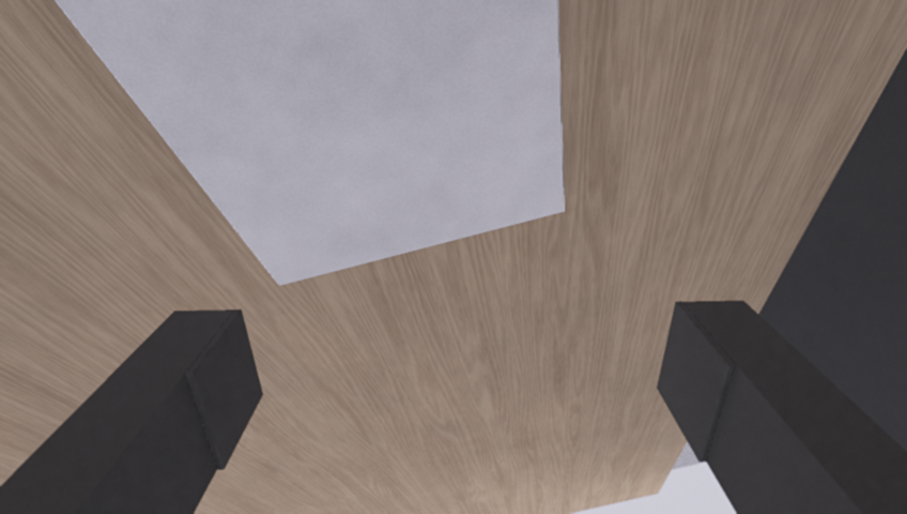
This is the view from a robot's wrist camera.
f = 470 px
Pixel [47, 131] sits 0.161 meters from the camera.
The axial distance from the jaws to the box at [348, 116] is 0.077 meters.
The gripper is lined up with the box once it moves 0.035 meters to the left and 0.034 meters up.
Measured from the fingertips, pixel [31, 61] is 0.161 meters away.
Getting the TCP in line with pixel [47, 131] takes 0.140 meters to the left and 0.027 meters up.
Lining up the fingers on pixel [825, 41] means moving them 0.145 meters to the right and 0.054 meters up.
